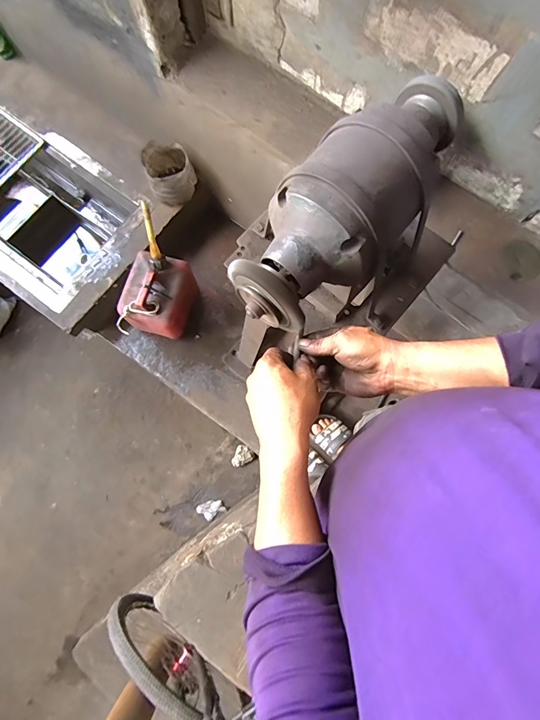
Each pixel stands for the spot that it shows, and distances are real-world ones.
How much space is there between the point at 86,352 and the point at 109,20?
163.0 centimetres

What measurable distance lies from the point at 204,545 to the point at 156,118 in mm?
1523

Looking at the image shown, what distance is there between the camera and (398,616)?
0.656 feet

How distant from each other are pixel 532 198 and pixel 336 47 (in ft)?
1.88

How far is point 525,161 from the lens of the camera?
79.9cm

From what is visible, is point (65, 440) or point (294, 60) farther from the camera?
point (65, 440)

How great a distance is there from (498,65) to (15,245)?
161.9 centimetres

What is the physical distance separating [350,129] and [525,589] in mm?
481

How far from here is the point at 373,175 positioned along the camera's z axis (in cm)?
43.2

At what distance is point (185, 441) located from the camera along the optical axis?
2093mm

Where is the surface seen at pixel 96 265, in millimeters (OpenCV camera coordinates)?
(-628, -340, 1337)

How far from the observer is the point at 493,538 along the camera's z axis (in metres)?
0.19

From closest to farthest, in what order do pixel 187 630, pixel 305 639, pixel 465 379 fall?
pixel 305 639 < pixel 465 379 < pixel 187 630

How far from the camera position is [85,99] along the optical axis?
145.9cm

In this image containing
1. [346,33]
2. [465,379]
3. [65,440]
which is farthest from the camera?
[65,440]

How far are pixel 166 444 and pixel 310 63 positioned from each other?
6.004 feet

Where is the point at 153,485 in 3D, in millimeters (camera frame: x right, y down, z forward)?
(-644, 692, 2038)

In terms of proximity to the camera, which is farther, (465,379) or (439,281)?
(439,281)

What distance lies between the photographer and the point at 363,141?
1.444ft

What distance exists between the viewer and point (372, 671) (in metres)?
0.20

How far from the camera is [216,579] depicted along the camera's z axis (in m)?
1.22

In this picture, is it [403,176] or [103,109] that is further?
[103,109]

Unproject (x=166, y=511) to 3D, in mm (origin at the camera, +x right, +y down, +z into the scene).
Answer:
(-558, 821, 2006)
